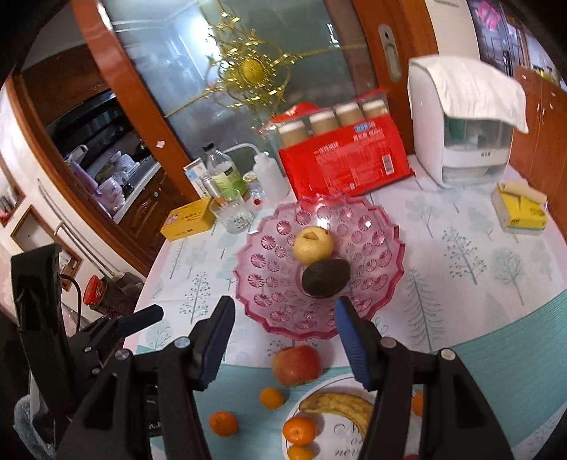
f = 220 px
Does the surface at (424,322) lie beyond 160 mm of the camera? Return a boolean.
True
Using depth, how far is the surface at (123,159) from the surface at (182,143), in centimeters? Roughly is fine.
Approximately 120 cm.
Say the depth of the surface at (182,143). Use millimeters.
The depth is 584 mm.
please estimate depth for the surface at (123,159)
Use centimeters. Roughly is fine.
The surface at (123,159) sits about 126 cm away.
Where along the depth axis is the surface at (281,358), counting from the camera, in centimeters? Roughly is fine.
The camera is 25 cm from the surface at (281,358).
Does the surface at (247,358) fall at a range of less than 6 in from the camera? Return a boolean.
False
